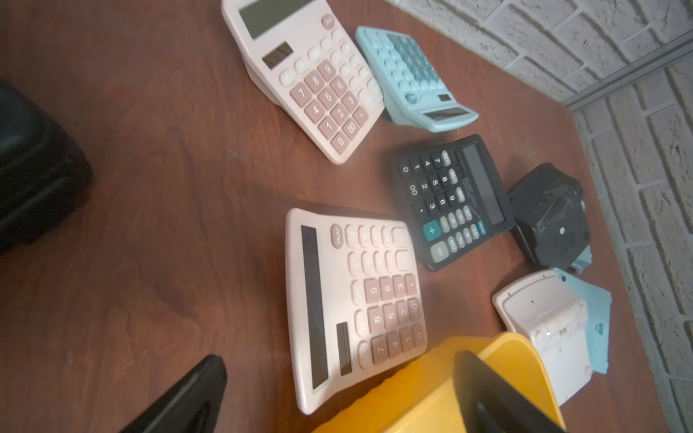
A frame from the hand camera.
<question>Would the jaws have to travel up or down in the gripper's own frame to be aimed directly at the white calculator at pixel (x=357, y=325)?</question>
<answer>down</answer>
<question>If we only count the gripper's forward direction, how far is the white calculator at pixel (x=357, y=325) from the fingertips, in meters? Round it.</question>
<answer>0.07 m</answer>
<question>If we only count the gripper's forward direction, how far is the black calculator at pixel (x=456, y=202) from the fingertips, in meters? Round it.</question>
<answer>0.20 m</answer>
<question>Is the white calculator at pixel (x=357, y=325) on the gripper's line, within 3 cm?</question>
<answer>no</answer>
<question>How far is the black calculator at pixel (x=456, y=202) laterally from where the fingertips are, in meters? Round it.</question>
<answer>right by 0.13 m</answer>
